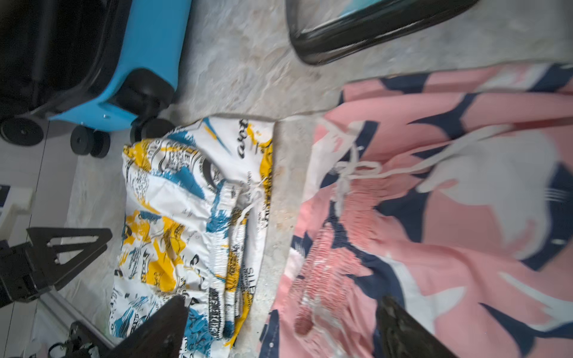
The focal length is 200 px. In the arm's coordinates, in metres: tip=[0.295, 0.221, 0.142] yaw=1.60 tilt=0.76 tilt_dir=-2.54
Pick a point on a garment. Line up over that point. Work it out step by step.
Garment: at (198, 174)
Spot straight below the gripper: (329, 262)
Offset right in the picture ≈ -0.154 m
Offset up in the picture ≈ 0.095 m
Picture right, in the arm's axes = (cos(yaw), sin(yaw)) = (cos(1.60), sin(1.60)) = (-0.029, 1.000)
Picture up, in the arm's axes = (-sin(yaw), cos(yaw)) = (-1.000, -0.029)
Move = offset right * picture right + offset up * picture up = -0.154 * (-0.029, 1.000) + 0.095 * (-1.000, -0.029) = (-0.091, -0.157) m
New position = tip + move = (0.295, 0.221) + (-0.091, -0.157) = (0.204, 0.064) m
Length of the move = sqrt((-0.091)^2 + (-0.157)^2) = 0.181 m
Lined up to begin with (within 0.02 m)? 0.181 >= 0.02, so no
